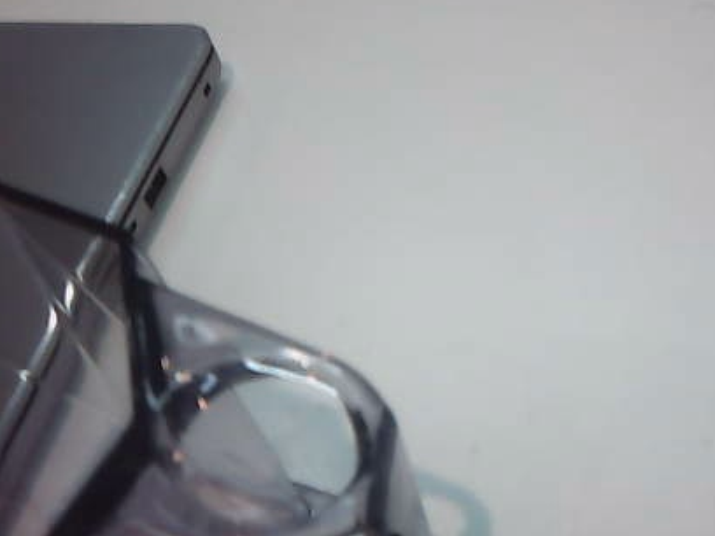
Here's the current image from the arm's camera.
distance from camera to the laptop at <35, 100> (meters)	0.284
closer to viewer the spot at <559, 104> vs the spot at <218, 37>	spot at <559, 104>
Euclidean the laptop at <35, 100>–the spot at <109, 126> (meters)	0.036
